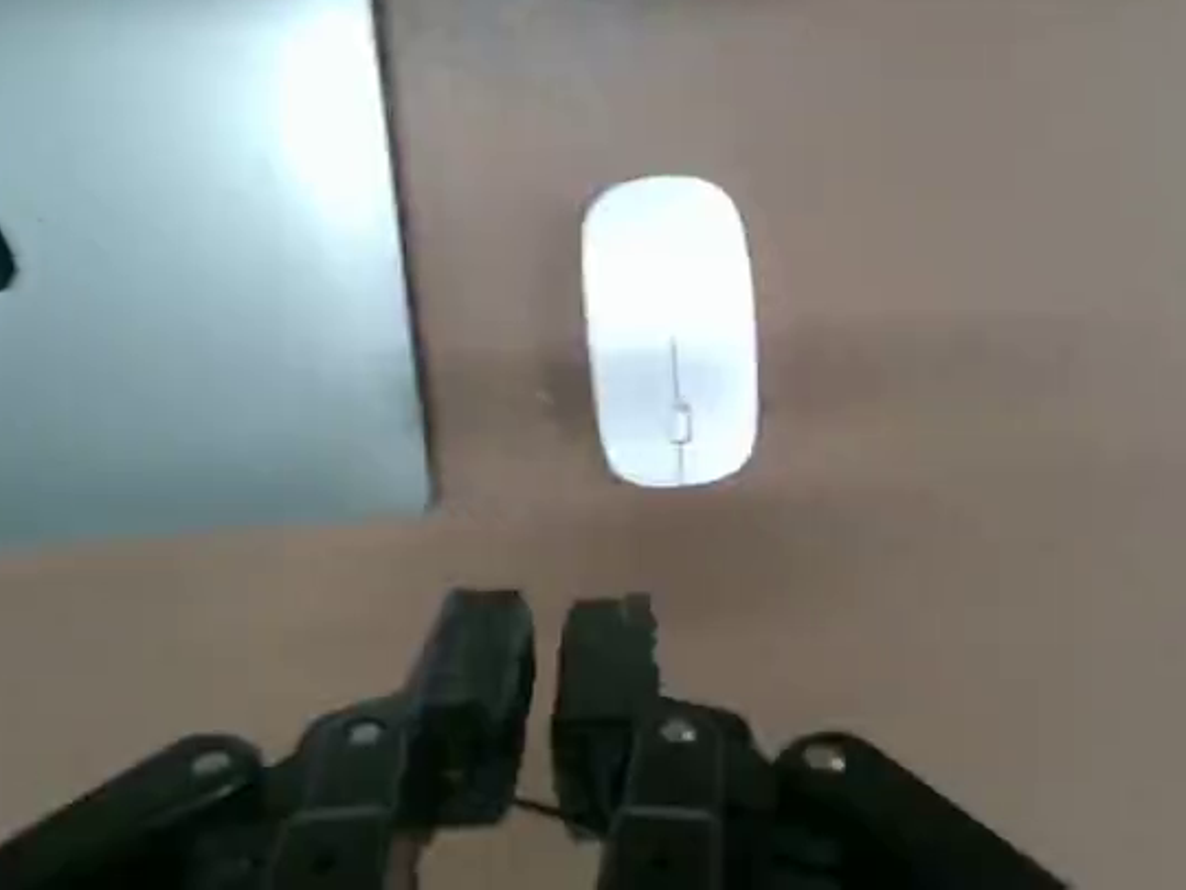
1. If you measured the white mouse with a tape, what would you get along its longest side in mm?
111 mm
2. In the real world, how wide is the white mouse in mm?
59 mm
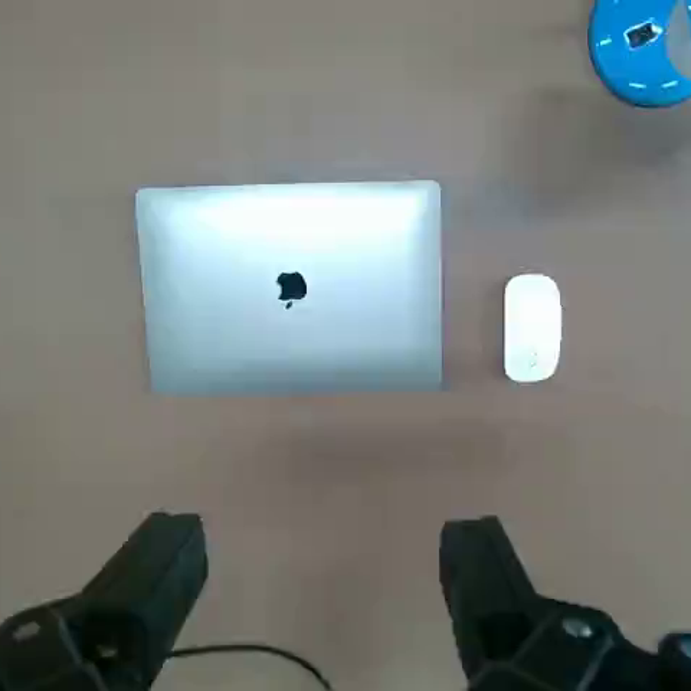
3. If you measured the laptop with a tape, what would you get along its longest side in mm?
304 mm
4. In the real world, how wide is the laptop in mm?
214 mm
